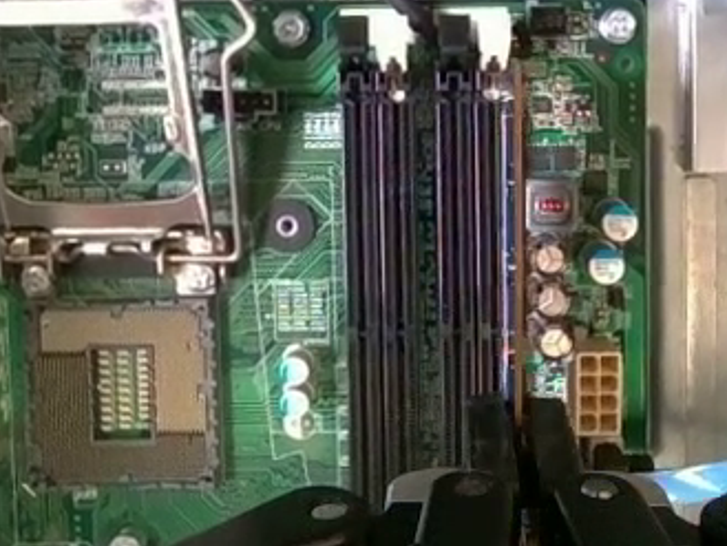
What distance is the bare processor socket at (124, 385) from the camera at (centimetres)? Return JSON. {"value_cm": 19}
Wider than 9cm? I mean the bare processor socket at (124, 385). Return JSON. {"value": false}
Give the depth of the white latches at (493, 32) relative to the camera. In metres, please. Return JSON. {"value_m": 0.18}
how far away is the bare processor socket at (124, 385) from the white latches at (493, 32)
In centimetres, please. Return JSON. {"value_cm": 11}
